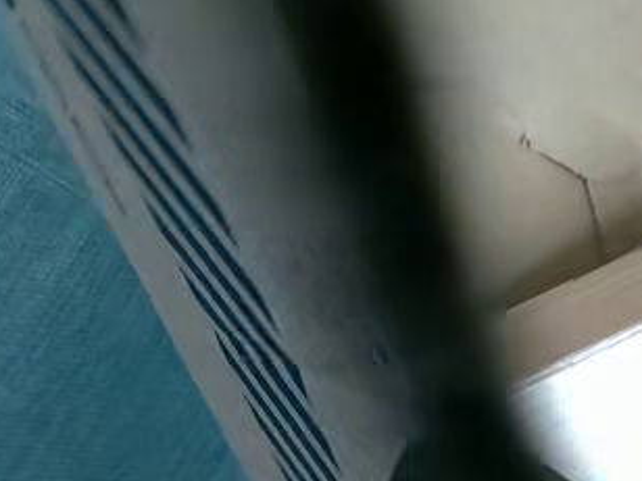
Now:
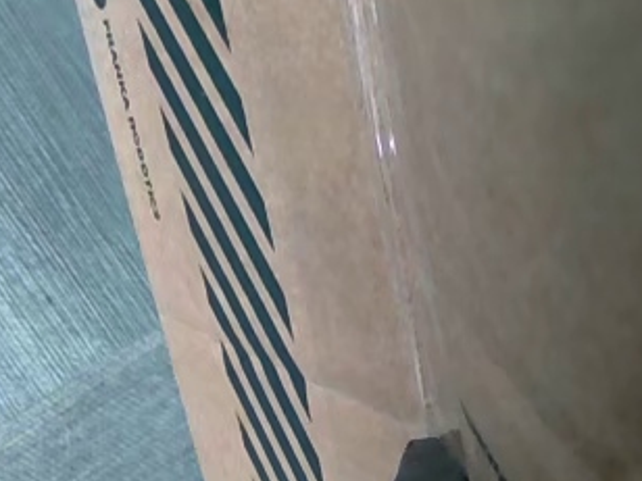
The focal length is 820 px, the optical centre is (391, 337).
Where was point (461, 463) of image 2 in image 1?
on the gripper
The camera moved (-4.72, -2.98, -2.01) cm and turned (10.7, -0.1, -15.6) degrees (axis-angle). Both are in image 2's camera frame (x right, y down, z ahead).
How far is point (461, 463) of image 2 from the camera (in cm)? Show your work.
Same point in image 1: it moves with the camera, so can't triangulate
Estimated depth: about 9.5 cm
